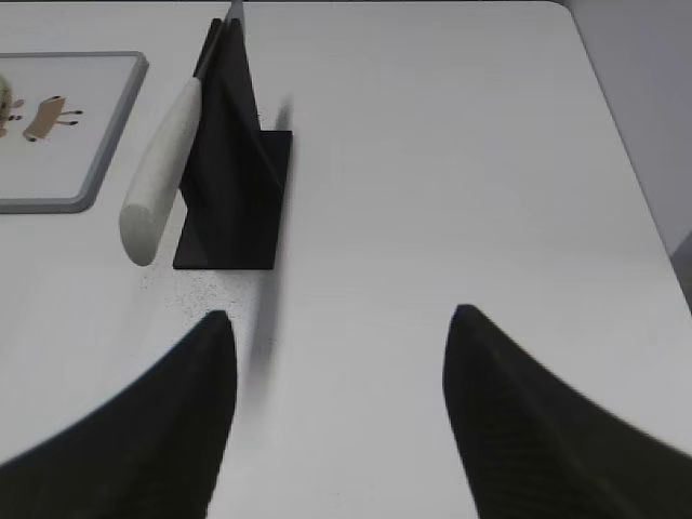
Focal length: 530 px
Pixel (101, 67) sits 0.573 m from the camera.
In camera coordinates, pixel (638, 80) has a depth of 0.481 m.
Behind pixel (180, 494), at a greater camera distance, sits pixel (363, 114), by 0.444 m.
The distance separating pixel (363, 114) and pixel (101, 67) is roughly 0.290 m.
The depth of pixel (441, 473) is 0.323 m.
